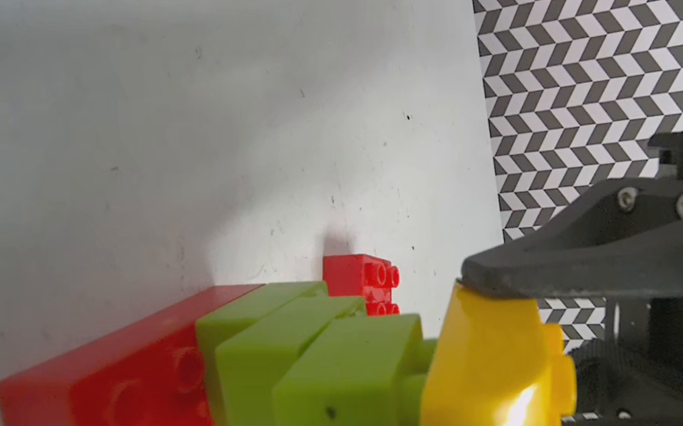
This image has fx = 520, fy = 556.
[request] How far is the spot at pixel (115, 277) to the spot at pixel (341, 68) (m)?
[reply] Around 0.155 metres, point to point.
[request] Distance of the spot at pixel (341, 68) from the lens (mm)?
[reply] About 255 millimetres.
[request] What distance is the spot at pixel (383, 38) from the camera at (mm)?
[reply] Looks like 305 millimetres.
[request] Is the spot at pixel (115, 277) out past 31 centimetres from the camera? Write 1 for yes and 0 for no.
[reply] 0
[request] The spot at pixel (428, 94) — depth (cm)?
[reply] Depth: 37.4 centimetres.
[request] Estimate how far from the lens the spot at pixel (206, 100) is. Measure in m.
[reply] Close to 0.169 metres.
